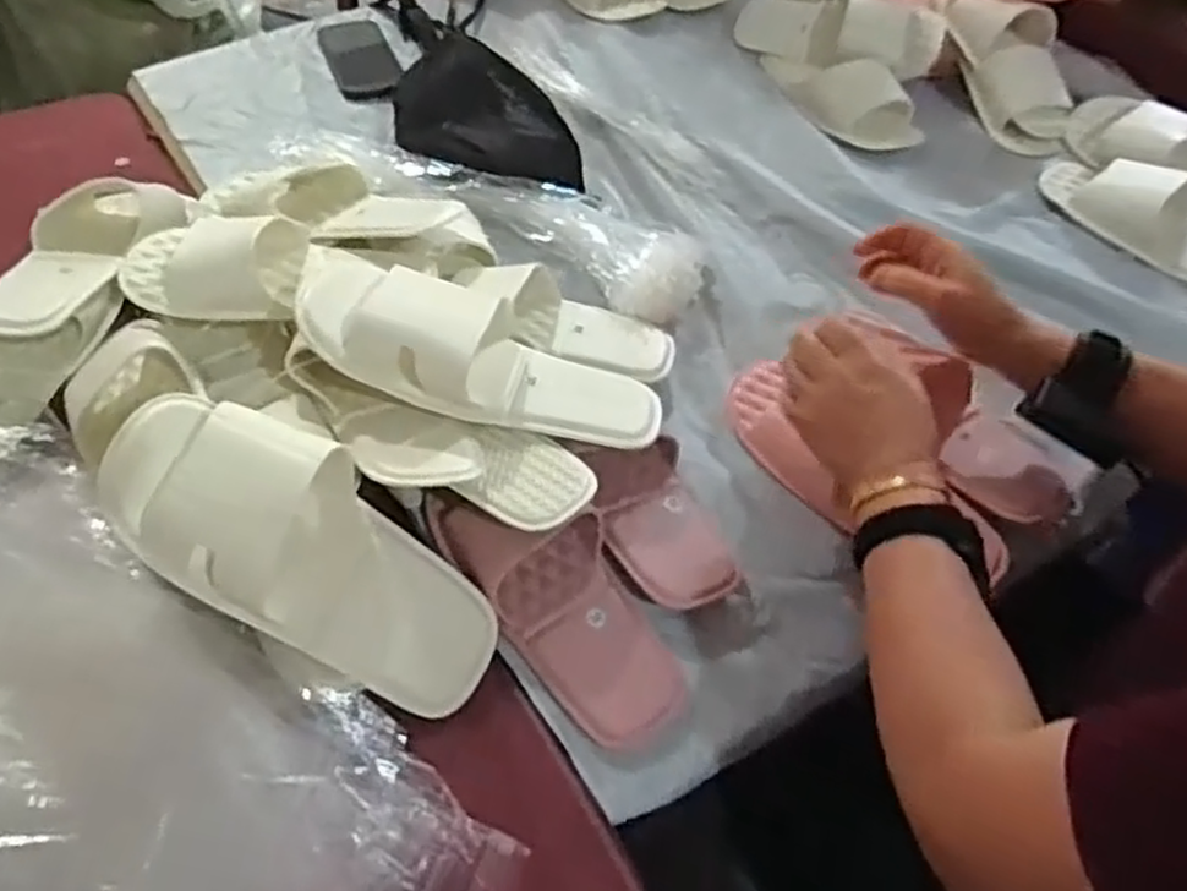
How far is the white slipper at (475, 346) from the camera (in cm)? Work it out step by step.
Edges: (295, 304), (662, 413)
True span across the view ~ 28.2 cm
Span in the image = sqrt((662 - 295)**2 + (413 - 304)**2) = 383 px
Focal length ~ 900 px
Depth = focal length * true span / span in the image = 900 * 28.2 / 383 = 66.3 cm
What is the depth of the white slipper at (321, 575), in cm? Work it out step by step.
Edges: (112, 436), (495, 648)
True span across the view ~ 27.9 cm
Span in the image = sqrt((495 - 112)**2 + (648 - 436)**2) = 438 px
Depth = focal length * true span / span in the image = 900 * 27.9 / 438 = 57.3 cm
